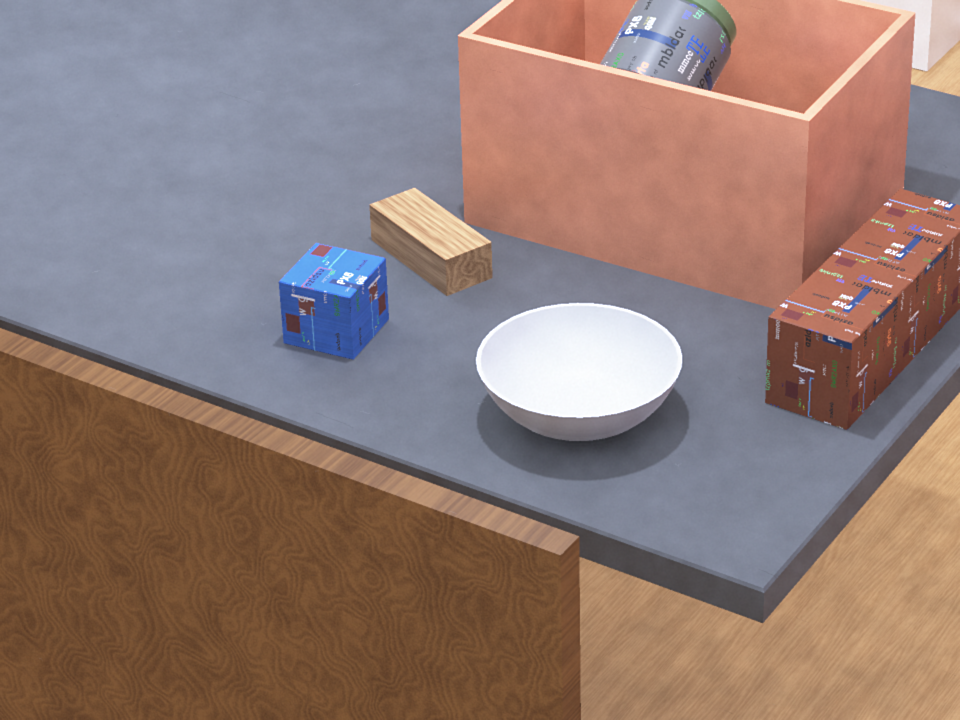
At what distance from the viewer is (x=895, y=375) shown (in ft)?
6.592

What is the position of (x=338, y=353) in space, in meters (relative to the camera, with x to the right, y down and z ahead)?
(-0.107, -0.005, 2.054)

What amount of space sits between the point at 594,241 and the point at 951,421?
3.437 ft

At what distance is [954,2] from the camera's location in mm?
3803

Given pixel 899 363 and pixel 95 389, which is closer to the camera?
pixel 95 389

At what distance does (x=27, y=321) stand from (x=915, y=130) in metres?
0.774

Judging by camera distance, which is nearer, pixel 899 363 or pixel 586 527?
pixel 586 527

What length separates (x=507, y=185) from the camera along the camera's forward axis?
7.128ft

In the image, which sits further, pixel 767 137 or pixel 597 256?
pixel 597 256

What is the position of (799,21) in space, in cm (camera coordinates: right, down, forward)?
(25.7, -27.2, 218.4)

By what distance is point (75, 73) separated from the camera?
96.64 inches

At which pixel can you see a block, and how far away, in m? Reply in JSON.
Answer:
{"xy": [431, 241], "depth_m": 2.129}

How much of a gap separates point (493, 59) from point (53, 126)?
462 mm

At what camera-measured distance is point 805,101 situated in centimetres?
222.0

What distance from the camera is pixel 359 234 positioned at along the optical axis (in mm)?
2206

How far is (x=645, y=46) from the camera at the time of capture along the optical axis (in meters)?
2.111

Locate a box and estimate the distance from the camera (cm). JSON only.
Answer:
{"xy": [866, 311], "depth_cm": 194.8}

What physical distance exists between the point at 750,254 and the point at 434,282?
249mm

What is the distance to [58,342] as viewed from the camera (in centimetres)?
209.1
